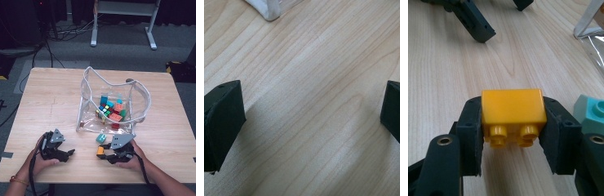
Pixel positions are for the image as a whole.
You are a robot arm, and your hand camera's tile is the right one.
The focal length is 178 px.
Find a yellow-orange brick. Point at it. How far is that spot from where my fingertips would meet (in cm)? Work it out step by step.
Where the fingertips would meet: pixel (510, 111), depth ~ 11.2 cm
Yellow-orange brick: pixel (512, 112), depth ~ 8.6 cm
Forward = object depth - fingertip depth = 8.6 - 11.2 = -2.6 cm
Right of the fingertips ~ -0.1 cm
Down from the fingertips ~ -0.2 cm
Distance = sqrt(forward**2 + right**2 + down**2) = sqrt((-2.6)**2 + (-0.1)**2 + (-0.2)**2) = 2.6 cm
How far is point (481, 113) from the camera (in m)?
0.086
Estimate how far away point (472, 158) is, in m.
0.073
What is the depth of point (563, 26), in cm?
20.5
